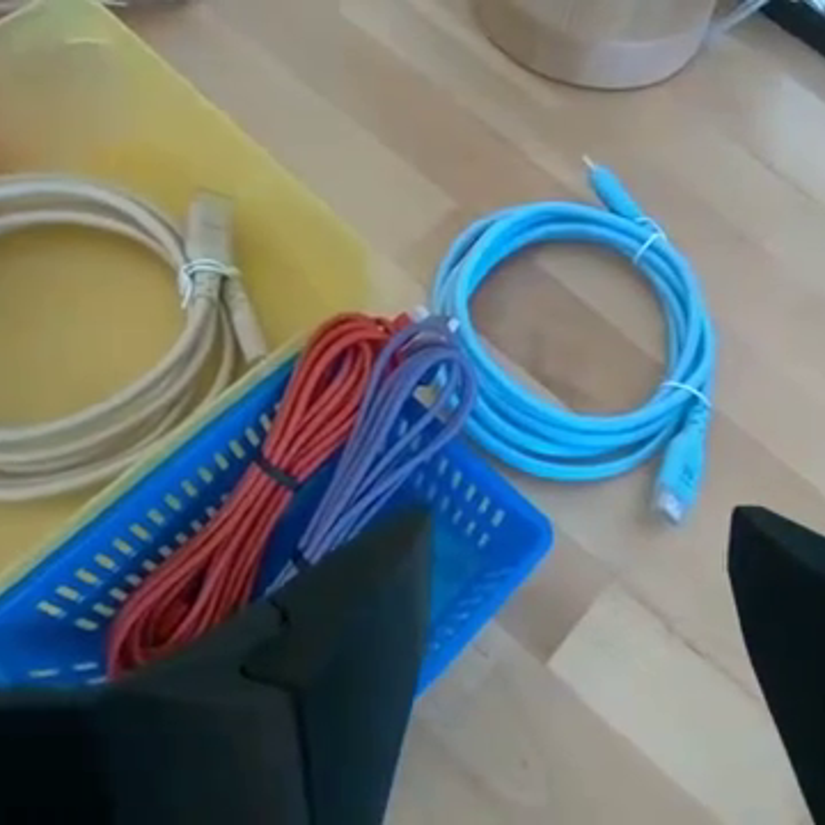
### Estimate how far the blue basket at pixel (x=475, y=539) sits to the left or right of the gripper tips. Answer in centimetres. Round it. Leave out the unit. Positive means right.
-3

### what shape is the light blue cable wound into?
a round loop

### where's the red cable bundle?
in the blue basket

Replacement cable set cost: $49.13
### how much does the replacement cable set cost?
$49.13

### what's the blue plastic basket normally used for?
It's used for holding and organizing small items.

### Please say distance from gripper finger tip until the light blue coil at pixel (x=578, y=344). Answer in centimetres. Round it. Leave out the unit.
25

